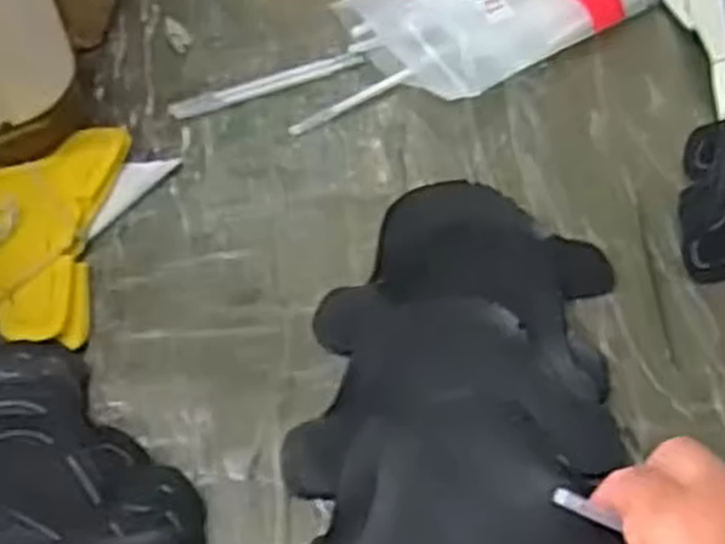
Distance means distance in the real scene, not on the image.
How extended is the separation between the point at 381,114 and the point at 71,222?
174 mm

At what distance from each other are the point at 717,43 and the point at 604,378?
20.9cm

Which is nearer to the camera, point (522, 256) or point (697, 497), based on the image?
point (697, 497)

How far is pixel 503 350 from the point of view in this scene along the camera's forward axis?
1.409 feet

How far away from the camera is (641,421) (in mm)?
417

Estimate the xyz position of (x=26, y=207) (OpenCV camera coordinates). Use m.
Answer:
(-0.168, -0.033, 0.492)

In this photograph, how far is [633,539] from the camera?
0.318 metres

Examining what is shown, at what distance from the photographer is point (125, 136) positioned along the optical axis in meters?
0.522

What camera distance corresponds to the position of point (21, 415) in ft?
1.267

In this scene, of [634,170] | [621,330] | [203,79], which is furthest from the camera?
[203,79]

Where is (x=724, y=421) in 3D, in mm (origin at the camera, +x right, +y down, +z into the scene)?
(160, 67, 413)

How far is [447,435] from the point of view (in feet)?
1.344

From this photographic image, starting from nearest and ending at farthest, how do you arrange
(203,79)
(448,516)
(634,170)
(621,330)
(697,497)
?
(697,497) < (448,516) < (621,330) < (634,170) < (203,79)

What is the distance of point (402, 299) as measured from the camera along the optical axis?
0.444 metres

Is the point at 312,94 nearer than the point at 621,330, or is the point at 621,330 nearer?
the point at 621,330

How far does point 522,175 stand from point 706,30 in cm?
13.7

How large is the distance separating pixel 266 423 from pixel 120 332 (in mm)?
89

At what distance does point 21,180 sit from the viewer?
505mm

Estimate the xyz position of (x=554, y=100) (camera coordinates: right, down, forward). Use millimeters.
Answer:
(109, -98, 535)

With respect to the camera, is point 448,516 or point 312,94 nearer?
point 448,516

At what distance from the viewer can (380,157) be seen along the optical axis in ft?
1.684

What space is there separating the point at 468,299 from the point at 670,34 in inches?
9.58

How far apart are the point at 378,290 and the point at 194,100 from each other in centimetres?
17.7
